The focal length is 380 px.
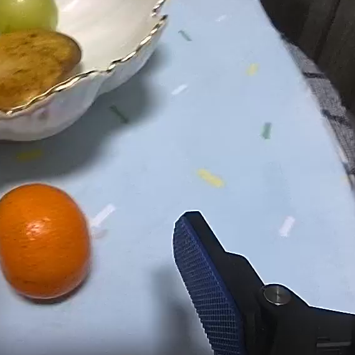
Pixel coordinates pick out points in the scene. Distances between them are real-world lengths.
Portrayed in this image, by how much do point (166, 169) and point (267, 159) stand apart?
6.3cm

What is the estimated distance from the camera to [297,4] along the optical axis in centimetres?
36.4

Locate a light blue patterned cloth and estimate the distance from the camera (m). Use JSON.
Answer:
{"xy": [217, 136], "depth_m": 0.230}

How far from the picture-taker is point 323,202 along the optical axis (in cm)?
21.0

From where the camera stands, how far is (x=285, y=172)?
0.22 meters

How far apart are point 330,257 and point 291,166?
0.201 feet

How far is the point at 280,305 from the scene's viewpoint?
0.270 feet

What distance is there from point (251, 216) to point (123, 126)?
0.09m

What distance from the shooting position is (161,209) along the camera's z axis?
0.19m

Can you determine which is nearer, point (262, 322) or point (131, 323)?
point (262, 322)

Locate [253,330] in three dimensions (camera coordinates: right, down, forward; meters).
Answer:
(0.018, 0.033, 0.077)

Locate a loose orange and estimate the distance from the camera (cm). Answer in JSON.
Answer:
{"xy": [39, 238], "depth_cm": 12.7}

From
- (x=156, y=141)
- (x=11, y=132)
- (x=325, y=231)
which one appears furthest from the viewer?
(x=156, y=141)

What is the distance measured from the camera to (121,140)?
213mm

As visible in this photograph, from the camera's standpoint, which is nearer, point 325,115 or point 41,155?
point 41,155

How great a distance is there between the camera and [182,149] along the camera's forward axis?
21.9cm

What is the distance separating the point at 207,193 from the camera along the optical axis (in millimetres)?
202

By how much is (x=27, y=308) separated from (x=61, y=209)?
4.8 centimetres

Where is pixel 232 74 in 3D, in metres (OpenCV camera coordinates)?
(0.042, -0.073, 0.273)
